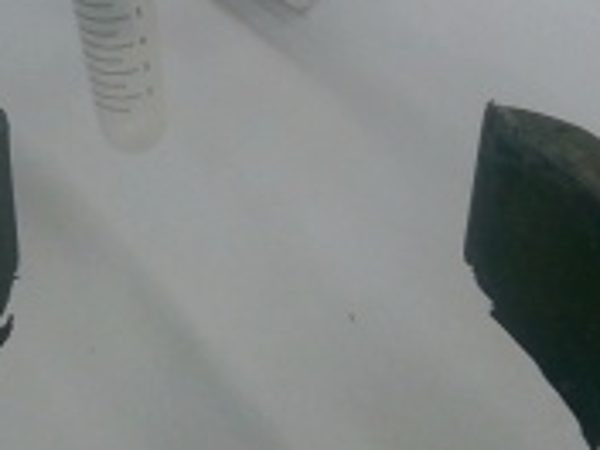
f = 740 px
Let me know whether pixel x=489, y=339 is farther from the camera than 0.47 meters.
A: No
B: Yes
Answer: A
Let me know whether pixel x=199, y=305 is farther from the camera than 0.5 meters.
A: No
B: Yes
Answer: A
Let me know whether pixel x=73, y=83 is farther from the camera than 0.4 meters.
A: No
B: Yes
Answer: A
